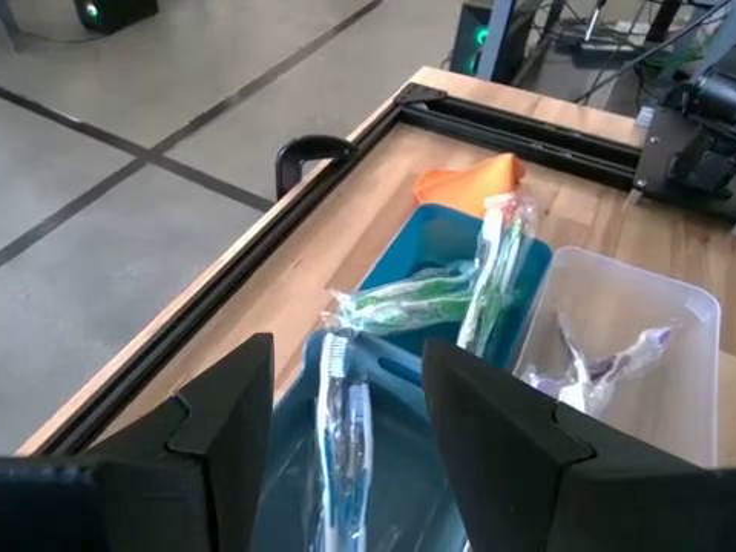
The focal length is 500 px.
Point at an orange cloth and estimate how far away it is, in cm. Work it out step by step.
Pixel: (453, 189)
Edge pixels: (419, 202), (521, 178)
Apparent size = sqrt((521 - 419)^2 + (202 - 178)^2) = 105 px
True size ≈ 10.5 cm
Depth = focal length * true size / apparent size = 500 * 10.5 / 105 = 50.0 cm
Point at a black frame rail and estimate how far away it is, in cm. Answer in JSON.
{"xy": [572, 152], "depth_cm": 62.9}
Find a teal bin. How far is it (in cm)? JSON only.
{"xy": [436, 239], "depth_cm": 48.9}
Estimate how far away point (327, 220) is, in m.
0.561
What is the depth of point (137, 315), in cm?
155.7
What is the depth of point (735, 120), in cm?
48.8
